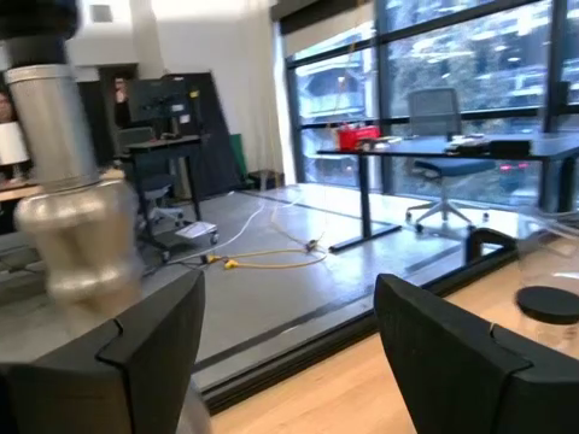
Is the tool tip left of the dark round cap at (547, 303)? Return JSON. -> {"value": true}
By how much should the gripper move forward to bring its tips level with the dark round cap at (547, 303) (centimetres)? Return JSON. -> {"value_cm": 16.4}
